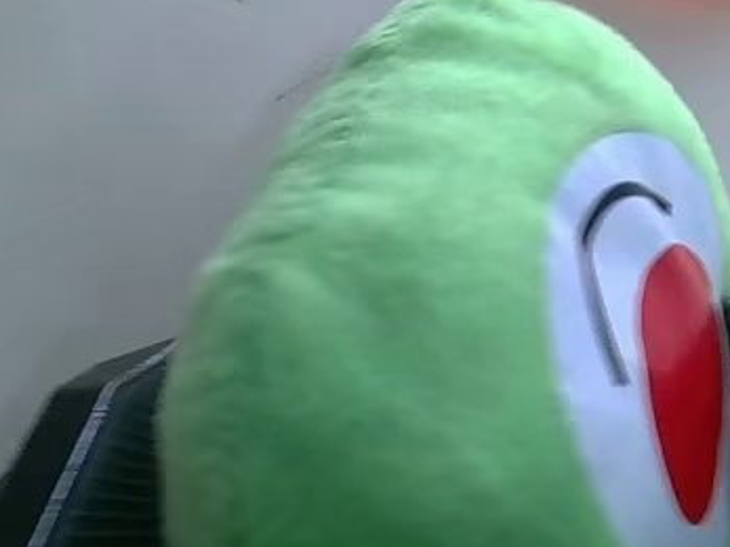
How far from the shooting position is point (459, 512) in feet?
0.209

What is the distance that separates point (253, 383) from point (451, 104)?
37mm

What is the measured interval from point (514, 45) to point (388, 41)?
0.014 meters

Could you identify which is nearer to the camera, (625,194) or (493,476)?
(493,476)

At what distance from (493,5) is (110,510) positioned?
70mm

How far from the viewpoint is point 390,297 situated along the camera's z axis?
2.73 inches

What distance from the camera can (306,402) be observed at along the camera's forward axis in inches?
2.58

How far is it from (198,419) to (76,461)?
0.010 metres

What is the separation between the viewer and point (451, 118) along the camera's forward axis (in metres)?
0.085

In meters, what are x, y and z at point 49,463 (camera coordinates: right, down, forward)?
(-0.026, 0.016, 0.067)

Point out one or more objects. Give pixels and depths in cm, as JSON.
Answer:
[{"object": "lime green plush toy", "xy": [432, 373], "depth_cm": 6.7}]

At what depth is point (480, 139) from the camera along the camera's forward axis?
0.083m

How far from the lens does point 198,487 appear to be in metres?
0.068

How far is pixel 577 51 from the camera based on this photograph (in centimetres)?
9.7

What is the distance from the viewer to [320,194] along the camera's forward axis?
0.253 feet

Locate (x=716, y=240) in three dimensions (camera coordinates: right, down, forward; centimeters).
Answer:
(4.2, -0.4, 10.0)
